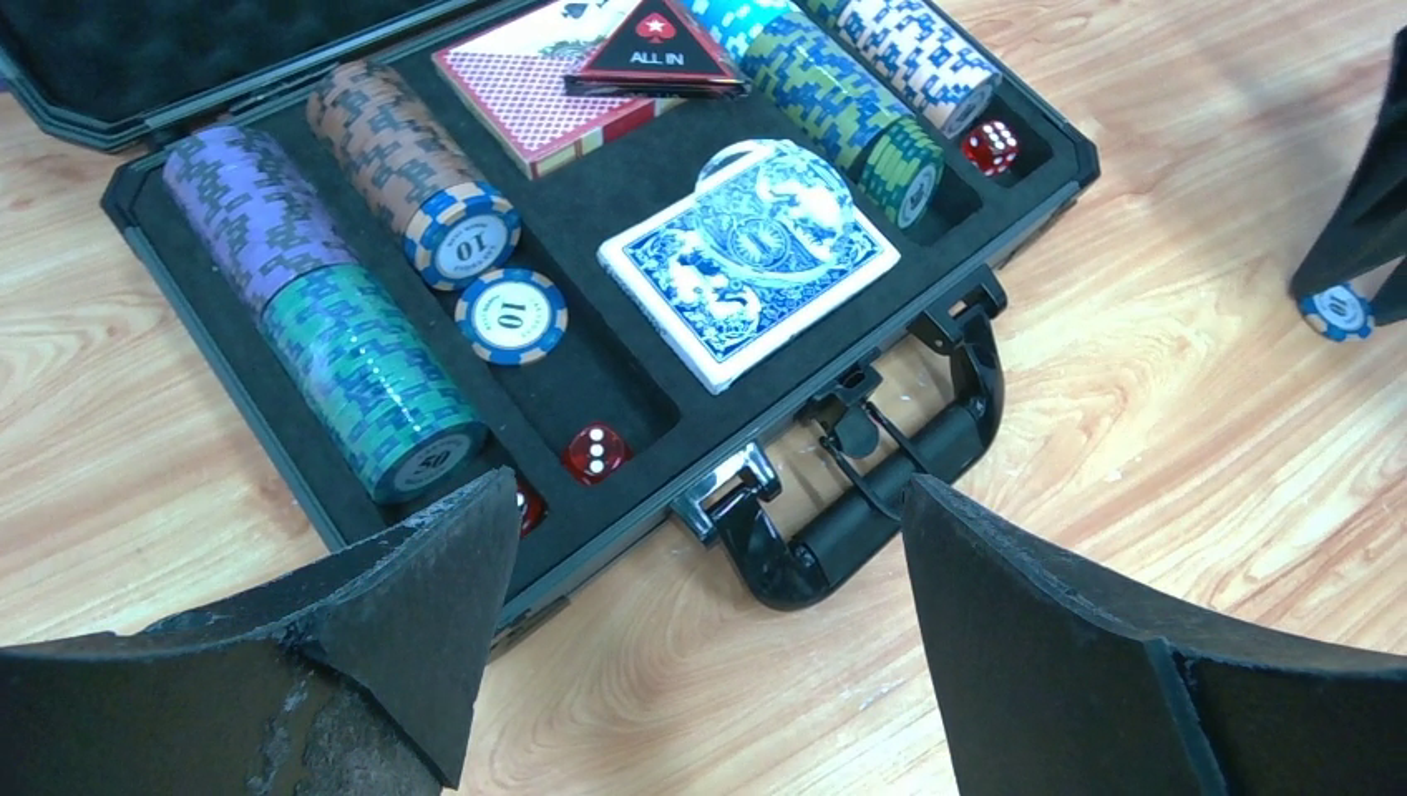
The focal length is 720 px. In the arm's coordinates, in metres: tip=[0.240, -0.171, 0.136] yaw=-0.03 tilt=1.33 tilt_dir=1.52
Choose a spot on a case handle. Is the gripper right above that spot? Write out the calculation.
Case handle: pixel (793, 572)
Where the gripper would land: (674, 597)
Gap right in the image ~ 0.039 m
Gap up in the image ~ 0.005 m
Image right, in the arm's axes = (cos(yaw), sin(yaw)) = (cos(-0.03), sin(-0.03)) = (1.000, -0.030)
Image up, in the arm's axes = (-sin(yaw), cos(yaw)) = (0.030, 1.000)
Move = gap right * image right + gap up * image up = 0.039 * (1.000, -0.030) + 0.005 * (0.030, 1.000) = (0.039, 0.004) m
Goal = tip + move = (0.240, -0.171) + (0.039, 0.004) = (0.279, -0.167) m
Length of the move = sqrt(0.039**2 + 0.004**2) = 0.039 m
Lined up (within 0.02 m)? 0.039 >= 0.02, so no
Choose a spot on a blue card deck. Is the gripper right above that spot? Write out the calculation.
Blue card deck: pixel (725, 305)
Where the gripper would land: (674, 597)
Gap right in the image ~ 0.010 m
Gap up in the image ~ 0.086 m
Image right, in the arm's axes = (cos(yaw), sin(yaw)) = (cos(-0.03), sin(-0.03)) = (1.000, -0.030)
Image up, in the arm's axes = (-sin(yaw), cos(yaw)) = (0.030, 1.000)
Move = gap right * image right + gap up * image up = 0.010 * (1.000, -0.030) + 0.086 * (0.030, 1.000) = (0.013, 0.086) m
Goal = tip + move = (0.240, -0.171) + (0.013, 0.086) = (0.253, -0.085) m
Length of the move = sqrt(0.013**2 + 0.086**2) = 0.087 m
Lined up (within 0.02 m)? 0.087 >= 0.02, so no
